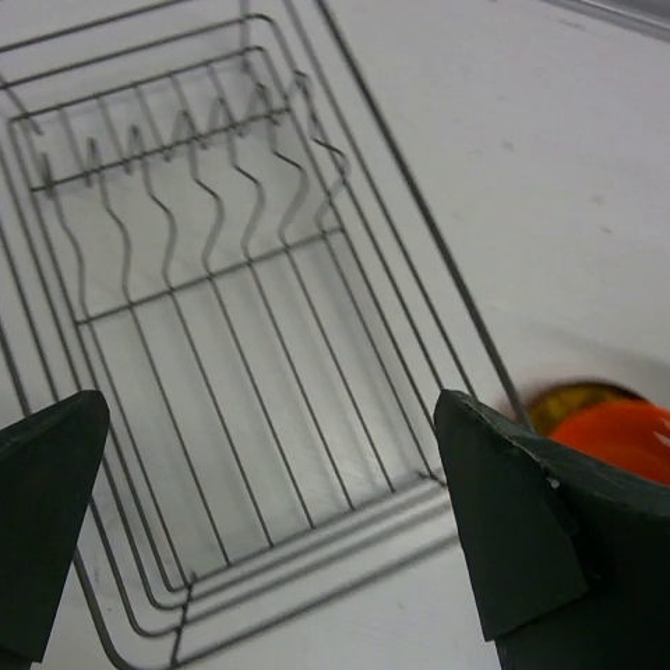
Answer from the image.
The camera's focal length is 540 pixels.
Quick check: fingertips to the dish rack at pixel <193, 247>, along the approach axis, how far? Around 9.1 inches to go.
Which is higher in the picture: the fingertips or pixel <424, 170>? In the picture, pixel <424, 170> appears higher than the fingertips.
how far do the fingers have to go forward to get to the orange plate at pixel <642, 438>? Roughly 4.2 inches ahead of the tips.
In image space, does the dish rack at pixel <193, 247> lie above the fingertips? Yes.
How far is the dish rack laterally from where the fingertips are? About 2.5 inches to the left.
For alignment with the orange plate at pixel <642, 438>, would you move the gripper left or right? Right, no doubt.
